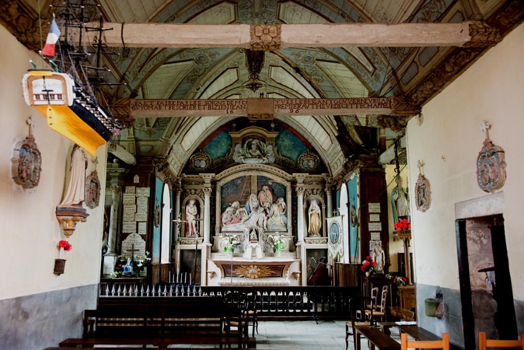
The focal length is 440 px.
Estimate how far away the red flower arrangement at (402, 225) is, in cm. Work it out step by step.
Edges: (394, 225), (410, 225)
Real span ≈ 36.6 cm
Span in pixels = 410 - 394 = 16 px
Depth = focal length * real span / span in pixels = 440 * 36.6 / 16 = 1006.5 cm
